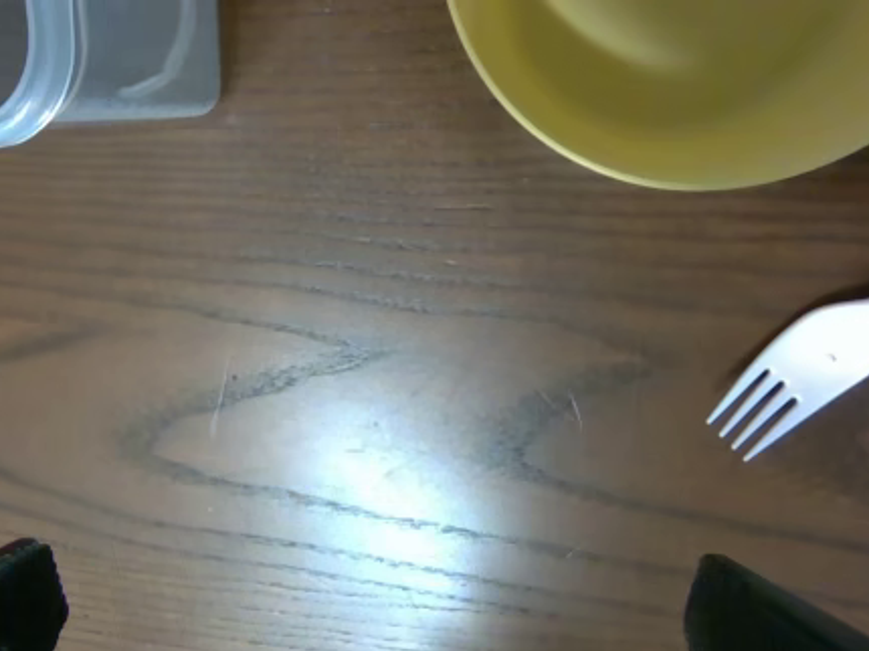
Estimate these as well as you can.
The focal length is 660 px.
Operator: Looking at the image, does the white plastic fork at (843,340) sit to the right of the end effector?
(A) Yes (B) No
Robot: A
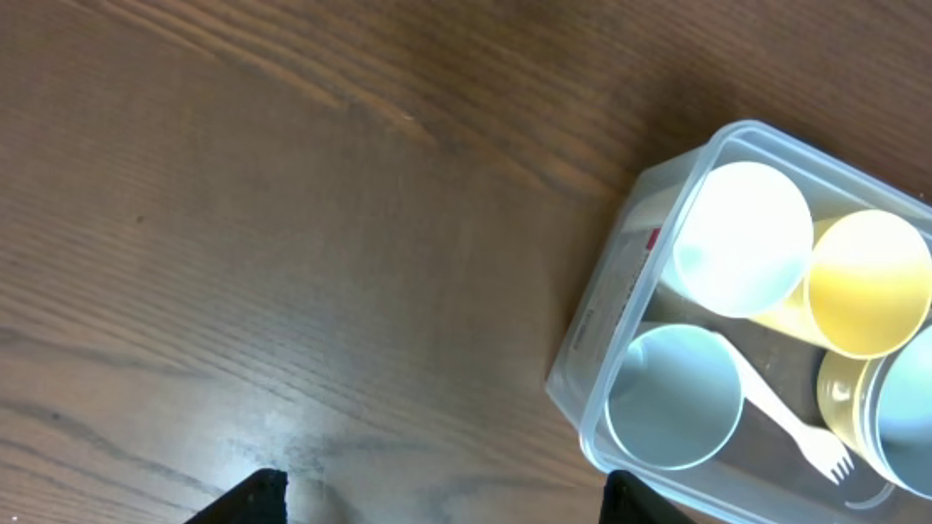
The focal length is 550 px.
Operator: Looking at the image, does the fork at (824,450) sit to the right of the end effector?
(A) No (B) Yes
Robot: B
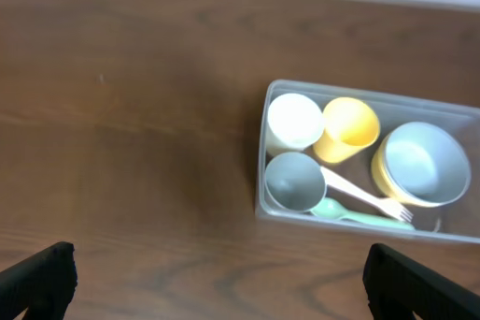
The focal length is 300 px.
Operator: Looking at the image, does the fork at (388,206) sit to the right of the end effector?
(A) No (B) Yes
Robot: B
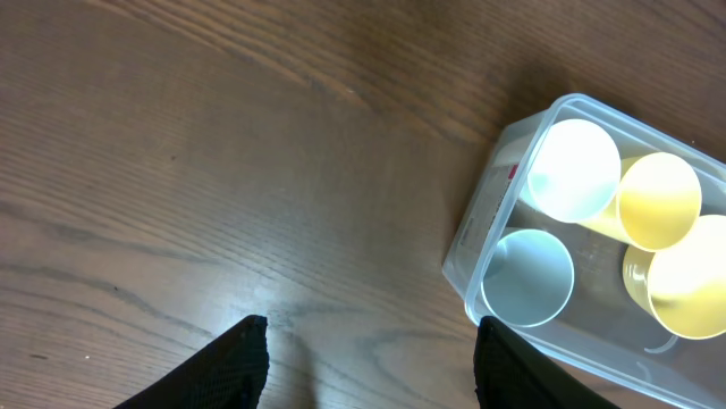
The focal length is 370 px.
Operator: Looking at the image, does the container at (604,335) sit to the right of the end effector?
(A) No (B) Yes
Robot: B
